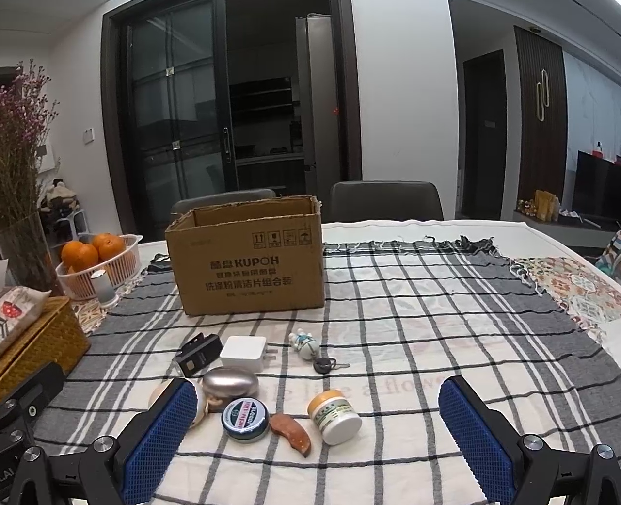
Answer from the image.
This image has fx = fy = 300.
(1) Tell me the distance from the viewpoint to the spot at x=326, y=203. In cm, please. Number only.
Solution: 192.6
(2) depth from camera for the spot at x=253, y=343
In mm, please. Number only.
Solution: 358
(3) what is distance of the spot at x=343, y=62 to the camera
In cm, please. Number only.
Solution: 141.2
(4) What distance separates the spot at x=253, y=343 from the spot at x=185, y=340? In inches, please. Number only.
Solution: 5.0
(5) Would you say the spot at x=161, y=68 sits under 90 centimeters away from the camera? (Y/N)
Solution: N
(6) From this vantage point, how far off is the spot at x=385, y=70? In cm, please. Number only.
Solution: 139.6
